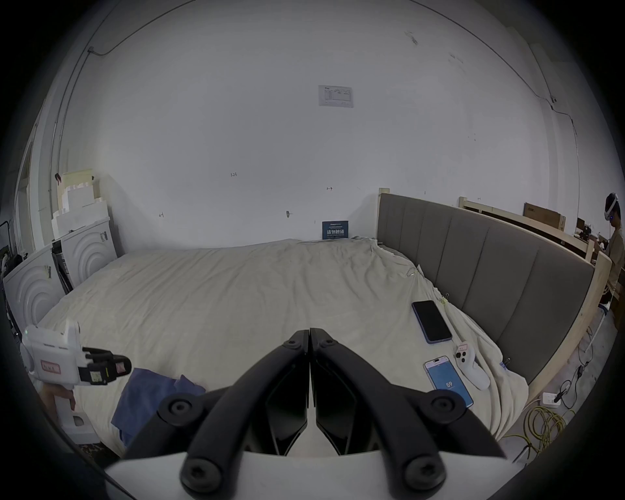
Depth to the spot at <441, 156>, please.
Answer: Roughly 109.6 cm.
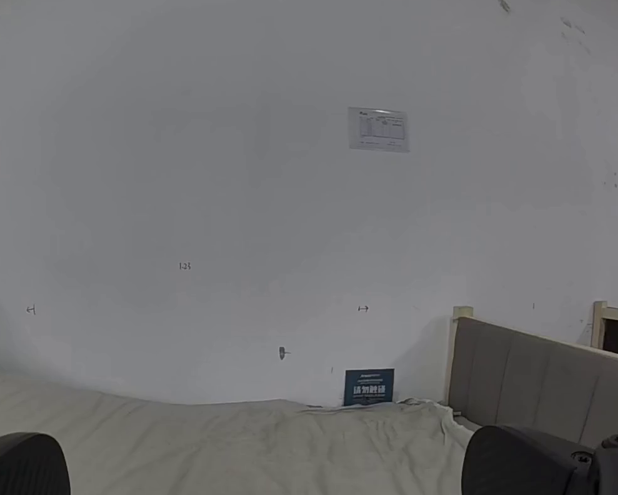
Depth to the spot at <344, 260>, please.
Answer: Roughly 120.3 cm.
